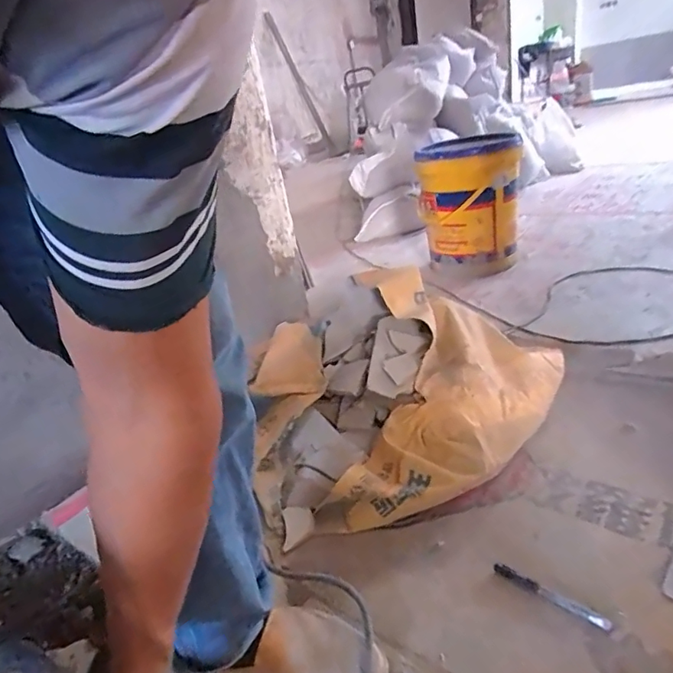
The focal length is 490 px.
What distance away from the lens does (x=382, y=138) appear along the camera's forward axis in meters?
2.22

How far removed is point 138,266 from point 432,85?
8.228 feet

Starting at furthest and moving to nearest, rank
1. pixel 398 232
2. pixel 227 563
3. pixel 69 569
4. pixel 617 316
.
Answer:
pixel 398 232 > pixel 617 316 > pixel 69 569 > pixel 227 563

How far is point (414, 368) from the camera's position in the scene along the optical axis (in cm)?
78.4

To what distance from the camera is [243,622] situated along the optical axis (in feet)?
1.56

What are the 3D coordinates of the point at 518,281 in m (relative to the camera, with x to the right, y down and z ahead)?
(0.650, -0.195, 1.752)

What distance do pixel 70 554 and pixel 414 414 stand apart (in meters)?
0.58

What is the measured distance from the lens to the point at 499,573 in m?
0.59

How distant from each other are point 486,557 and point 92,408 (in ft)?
1.70

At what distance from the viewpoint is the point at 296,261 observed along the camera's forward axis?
128.5 cm

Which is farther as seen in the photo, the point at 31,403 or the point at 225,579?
the point at 31,403

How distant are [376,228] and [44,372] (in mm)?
1549

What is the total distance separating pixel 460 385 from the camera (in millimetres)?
743

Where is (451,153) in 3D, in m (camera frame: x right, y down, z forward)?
(0.343, -0.545, 1.464)

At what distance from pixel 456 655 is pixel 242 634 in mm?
221

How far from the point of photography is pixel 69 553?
77.3 centimetres

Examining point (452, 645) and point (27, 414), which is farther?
point (27, 414)

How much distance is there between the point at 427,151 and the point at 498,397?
982 millimetres

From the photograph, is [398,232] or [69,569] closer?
[69,569]

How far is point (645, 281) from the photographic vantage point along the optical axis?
133.7 cm

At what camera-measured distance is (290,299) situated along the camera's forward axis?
1253mm

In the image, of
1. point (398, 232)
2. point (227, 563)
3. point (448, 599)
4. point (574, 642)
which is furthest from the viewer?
point (398, 232)

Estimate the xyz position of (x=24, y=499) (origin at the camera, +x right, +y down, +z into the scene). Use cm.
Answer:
(-51.3, 26.7, 80.7)
